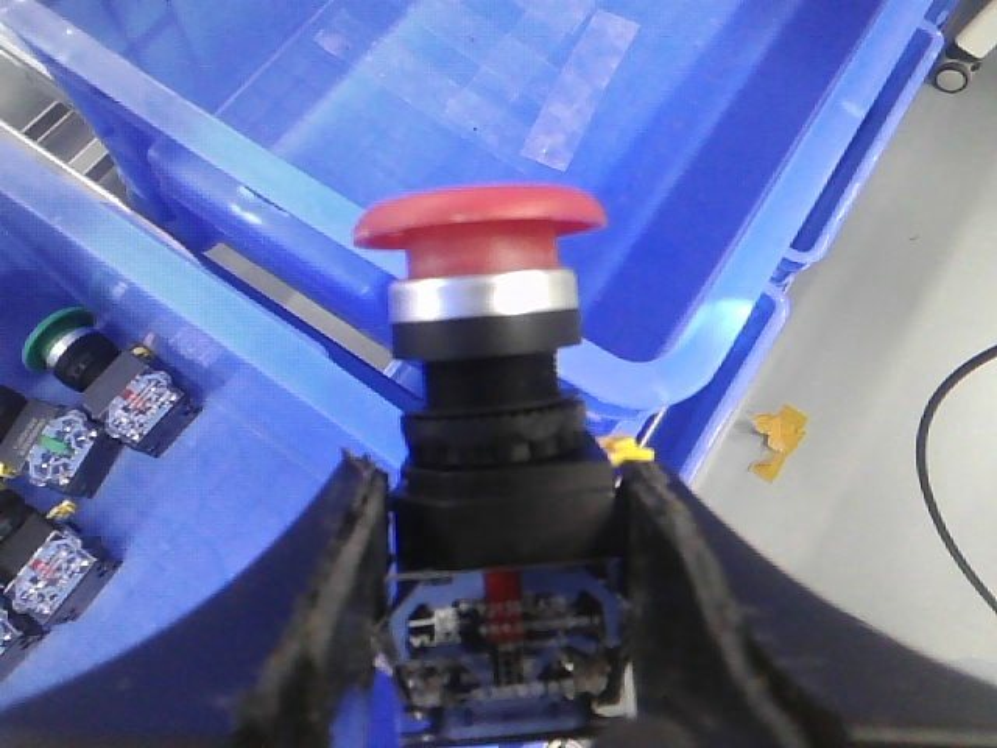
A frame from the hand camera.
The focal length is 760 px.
will need to grip the red button, how wide is it Answer: The physical width of the red button comes out to 1.2 cm.
If you measured the red button with a tape, what would you get along its longest side? Answer: The real-world length of the red button comes to approximately 3.7 cm.
Which one is more distant from the lens: the box or the source crate? Answer: Comparing how far the box and the source crate are from the camera, the farther is the source crate.
